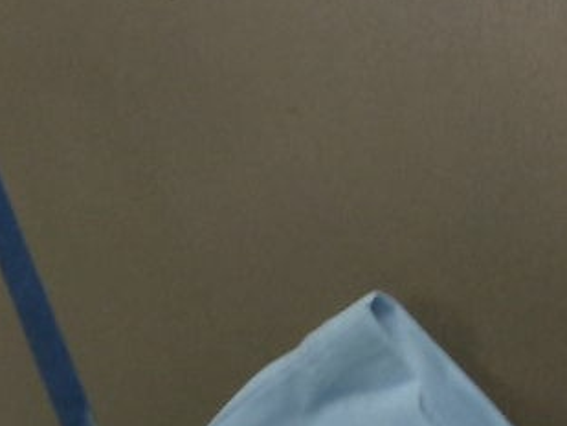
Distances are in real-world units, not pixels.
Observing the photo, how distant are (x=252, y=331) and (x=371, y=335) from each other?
33 millimetres

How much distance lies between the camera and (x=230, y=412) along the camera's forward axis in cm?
21.7

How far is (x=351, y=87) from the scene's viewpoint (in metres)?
0.230

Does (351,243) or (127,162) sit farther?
(127,162)

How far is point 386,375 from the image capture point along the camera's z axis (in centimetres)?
20.8

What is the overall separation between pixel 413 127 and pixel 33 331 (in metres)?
0.119

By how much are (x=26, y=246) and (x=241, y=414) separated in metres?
0.081

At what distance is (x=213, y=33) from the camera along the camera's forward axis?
0.244 metres

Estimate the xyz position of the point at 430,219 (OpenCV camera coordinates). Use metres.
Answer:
(0.038, 0.002, 0.219)

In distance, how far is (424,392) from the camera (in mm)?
204

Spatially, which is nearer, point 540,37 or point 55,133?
point 540,37

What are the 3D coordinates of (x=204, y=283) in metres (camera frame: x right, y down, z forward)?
(-0.021, 0.019, 0.230)

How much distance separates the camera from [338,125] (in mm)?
229

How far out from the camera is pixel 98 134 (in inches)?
9.70

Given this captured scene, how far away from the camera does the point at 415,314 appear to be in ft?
0.707

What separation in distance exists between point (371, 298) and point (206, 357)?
1.88 inches

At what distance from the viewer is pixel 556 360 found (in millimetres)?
206

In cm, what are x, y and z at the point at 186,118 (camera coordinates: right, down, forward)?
(-2.8, -2.7, 24.1)

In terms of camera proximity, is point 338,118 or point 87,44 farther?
point 87,44

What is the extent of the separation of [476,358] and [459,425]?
0.057 ft

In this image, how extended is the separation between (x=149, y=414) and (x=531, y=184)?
116 millimetres
